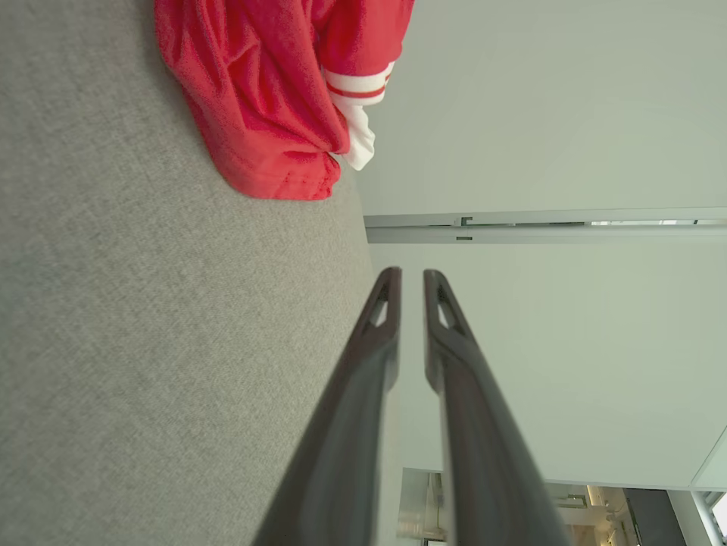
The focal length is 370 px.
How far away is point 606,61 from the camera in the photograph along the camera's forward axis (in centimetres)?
50.8

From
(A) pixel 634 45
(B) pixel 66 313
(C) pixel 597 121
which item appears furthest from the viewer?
(C) pixel 597 121

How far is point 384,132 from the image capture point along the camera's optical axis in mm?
670

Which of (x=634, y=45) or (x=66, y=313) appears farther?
(x=634, y=45)

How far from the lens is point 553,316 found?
810 mm

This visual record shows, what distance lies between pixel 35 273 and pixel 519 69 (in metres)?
0.645

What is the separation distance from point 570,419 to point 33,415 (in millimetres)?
1170

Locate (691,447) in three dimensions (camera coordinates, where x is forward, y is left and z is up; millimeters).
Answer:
(924, -906, -486)

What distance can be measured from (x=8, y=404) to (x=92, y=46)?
97 millimetres

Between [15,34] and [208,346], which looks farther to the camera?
[208,346]

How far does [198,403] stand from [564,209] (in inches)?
27.55

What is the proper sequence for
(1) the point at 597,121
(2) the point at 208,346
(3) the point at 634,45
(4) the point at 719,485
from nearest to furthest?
(2) the point at 208,346, (3) the point at 634,45, (1) the point at 597,121, (4) the point at 719,485

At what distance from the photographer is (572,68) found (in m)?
0.527

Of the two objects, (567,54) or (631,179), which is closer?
(567,54)

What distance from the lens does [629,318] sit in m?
0.757

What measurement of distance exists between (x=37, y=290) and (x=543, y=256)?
0.782 meters

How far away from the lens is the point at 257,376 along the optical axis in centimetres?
18.9

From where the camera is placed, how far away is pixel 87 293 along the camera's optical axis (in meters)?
0.111

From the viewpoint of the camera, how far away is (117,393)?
0.402 ft

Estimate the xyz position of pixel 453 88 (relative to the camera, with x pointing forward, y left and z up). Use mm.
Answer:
(593, -151, 309)

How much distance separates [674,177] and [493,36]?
0.395 m

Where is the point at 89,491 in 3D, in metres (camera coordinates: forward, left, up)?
(0.118, 0.083, -0.067)

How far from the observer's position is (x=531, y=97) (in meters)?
0.568
